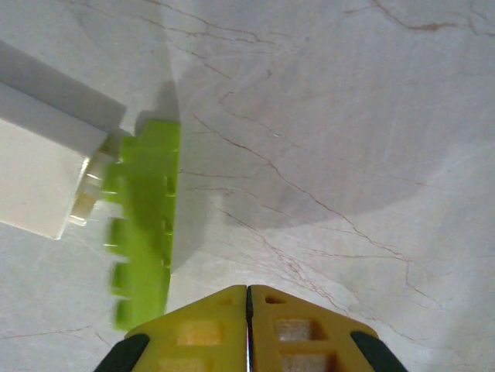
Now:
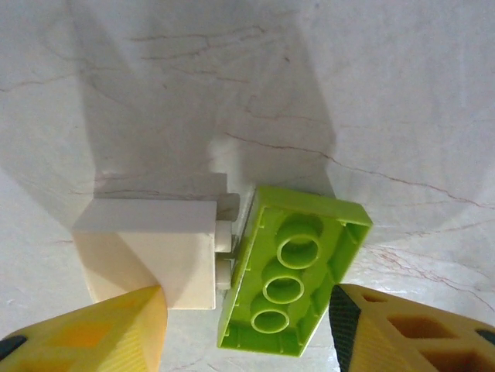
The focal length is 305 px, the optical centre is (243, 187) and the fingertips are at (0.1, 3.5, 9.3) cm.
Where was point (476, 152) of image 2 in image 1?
[383, 199]
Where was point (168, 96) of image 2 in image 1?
[153, 62]
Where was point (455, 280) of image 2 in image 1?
[336, 299]
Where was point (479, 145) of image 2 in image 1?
[386, 194]
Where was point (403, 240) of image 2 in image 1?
[309, 255]
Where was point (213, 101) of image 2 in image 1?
[193, 82]
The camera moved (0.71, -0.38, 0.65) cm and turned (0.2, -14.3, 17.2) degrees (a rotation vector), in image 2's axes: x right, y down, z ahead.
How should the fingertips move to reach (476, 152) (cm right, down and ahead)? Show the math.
Match in image 1: (383, 199)
Lens distortion: small
Corrected for the turn = (383, 199) rotated by (-0.2, 14.3, -17.2) degrees = (485, 141)
Parallax in y = 141 - 152 = -11 px
Pixels from centre = 141 - 187 = -46 px
Depth = (focal length * move down - pixels from centre * move ahead) / parallax = (305 * (-0.38) - (-46) * 0.65) / (-11) = (-115.9 - (-29.9)) / (-11) = -86 / (-11) = 7.8 cm
Right of the camera = (x - centre x) * depth / focal length = (476 - 243) * 7.8 / 305 = 6.0 cm
Down from the camera = (y - centre y) * depth / focal length = (152 - 187) * 7.8 / 305 = -0.9 cm
Offset = (right, down, depth) - fingertips = (6.0, -0.9, 7.8) - (0.1, 3.5, 9.3) = (5.9, -4.4, -1.5) cm
Would closing now pinch that exact spot? no
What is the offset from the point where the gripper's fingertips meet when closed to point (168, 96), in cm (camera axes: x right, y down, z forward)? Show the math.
Match in image 1: (153, 62)
Lens distortion: small
Corrected for the turn = (153, 62) rotated by (-0.2, 14.3, -17.2) degrees = (200, 89)
Parallax in x = 200 - 168 = 32 px
Pixels from centre = 200 - 243 = -43 px
Depth = (focal length * move right - pixels from centre * move ahead) / parallax = (305 * 0.71 - (-43) * 0.65) / 32 = (216.55 - (-27.95)) / 32 = 244.5 / 32 = 7.6 cm
Right of the camera = (x - centre x) * depth / focal length = (168 - 243) * 7.6 / 305 = -1.9 cm
Down from the camera = (y - centre y) * depth / focal length = (96 - 187) * 7.6 / 305 = -2.3 cm
Offset = (right, down, depth) - fingertips = (-1.9, -2.3, 7.6) - (0.1, 3.5, 9.3) = (-2.0, -5.8, -1.7) cm
Would closing now pinch that exact spot? no
